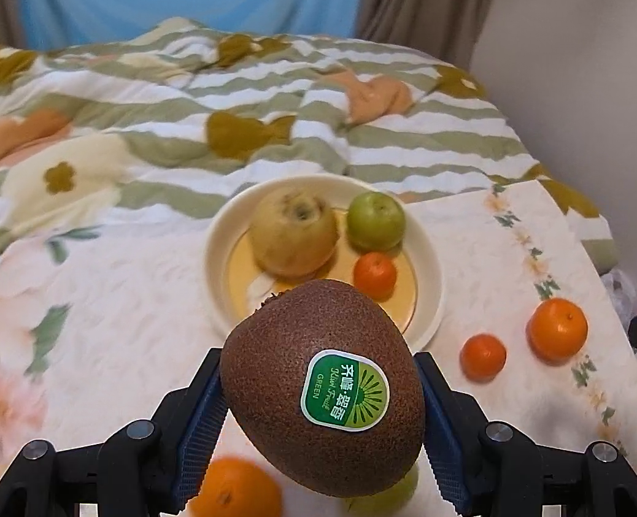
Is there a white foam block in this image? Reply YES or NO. NO
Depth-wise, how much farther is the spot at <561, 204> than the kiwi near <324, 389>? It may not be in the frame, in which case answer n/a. 49.3 centimetres
